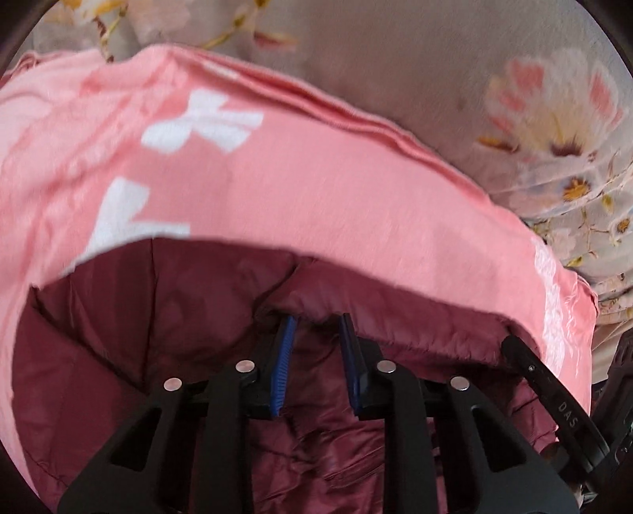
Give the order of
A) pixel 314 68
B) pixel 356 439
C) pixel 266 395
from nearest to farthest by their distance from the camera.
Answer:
1. pixel 266 395
2. pixel 356 439
3. pixel 314 68

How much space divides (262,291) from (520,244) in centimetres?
38.6

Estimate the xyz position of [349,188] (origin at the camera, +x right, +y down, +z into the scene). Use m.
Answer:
(0.027, -0.056, 0.197)

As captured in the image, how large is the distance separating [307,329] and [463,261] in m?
0.167

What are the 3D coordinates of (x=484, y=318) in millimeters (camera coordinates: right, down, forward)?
(144, 54, 167)

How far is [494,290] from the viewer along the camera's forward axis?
201 mm

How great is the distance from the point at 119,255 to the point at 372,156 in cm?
23.2

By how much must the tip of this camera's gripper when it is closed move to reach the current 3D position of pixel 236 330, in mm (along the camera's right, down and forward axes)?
(-39, 2, -19)

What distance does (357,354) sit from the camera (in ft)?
0.280

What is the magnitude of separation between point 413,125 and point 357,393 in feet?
0.845

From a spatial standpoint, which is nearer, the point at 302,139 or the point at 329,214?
the point at 329,214

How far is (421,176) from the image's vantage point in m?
0.242

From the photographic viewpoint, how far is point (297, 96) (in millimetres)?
205

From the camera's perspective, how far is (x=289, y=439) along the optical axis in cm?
9.7

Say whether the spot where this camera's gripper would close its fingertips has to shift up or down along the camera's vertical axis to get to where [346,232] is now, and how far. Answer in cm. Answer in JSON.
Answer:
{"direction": "up", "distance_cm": 5.2}

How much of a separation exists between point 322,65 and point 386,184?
0.439 feet

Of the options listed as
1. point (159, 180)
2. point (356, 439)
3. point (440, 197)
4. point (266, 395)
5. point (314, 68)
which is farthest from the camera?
point (440, 197)

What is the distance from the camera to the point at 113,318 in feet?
0.292

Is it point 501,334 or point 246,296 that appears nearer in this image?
point 246,296

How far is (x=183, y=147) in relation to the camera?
0.156 meters

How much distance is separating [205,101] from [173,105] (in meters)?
0.033

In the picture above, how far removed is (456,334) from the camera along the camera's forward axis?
14.0cm

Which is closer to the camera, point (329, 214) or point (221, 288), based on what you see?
point (221, 288)

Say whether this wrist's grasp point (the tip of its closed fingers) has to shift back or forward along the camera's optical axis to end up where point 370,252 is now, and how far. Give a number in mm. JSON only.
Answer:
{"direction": "forward", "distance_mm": 47}

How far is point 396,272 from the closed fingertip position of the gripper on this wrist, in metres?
0.080

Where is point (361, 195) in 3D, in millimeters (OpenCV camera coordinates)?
(38, -51, 198)

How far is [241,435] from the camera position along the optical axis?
0.159ft
